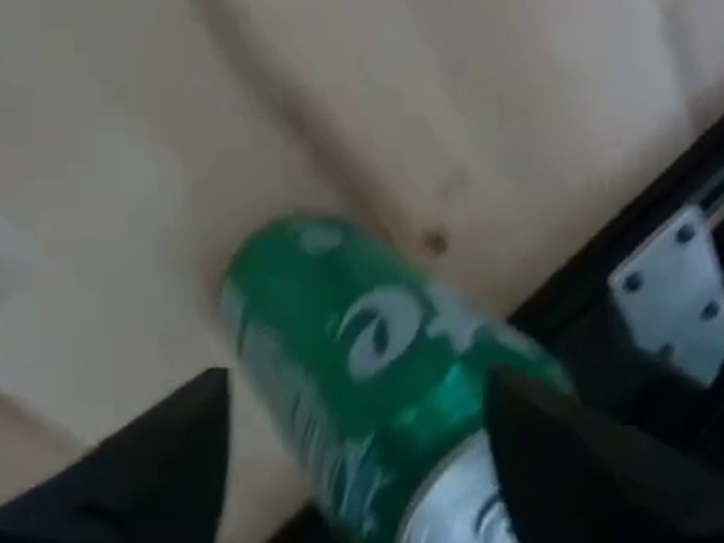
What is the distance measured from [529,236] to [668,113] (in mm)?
81

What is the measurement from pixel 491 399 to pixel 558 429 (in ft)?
0.069

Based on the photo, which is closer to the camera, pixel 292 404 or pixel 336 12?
pixel 292 404

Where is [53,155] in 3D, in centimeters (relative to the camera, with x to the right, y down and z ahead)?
(-9.3, -3.5, 17.9)

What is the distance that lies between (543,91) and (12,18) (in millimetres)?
189

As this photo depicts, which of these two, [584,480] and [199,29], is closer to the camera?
[584,480]

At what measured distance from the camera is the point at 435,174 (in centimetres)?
24.7

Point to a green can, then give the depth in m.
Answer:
[389,404], 0.139 m

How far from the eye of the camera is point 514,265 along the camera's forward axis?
0.937 ft

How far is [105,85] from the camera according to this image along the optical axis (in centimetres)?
17.9

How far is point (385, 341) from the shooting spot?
6.01 inches

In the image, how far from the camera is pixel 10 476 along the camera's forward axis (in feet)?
0.697

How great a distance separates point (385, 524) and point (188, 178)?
0.125 meters

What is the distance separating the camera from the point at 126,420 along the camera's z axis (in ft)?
0.740

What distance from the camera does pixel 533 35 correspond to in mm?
243

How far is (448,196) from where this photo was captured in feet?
0.833

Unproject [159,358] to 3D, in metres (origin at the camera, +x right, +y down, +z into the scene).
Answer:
(-0.074, 0.032, 0.222)

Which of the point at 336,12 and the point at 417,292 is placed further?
the point at 336,12
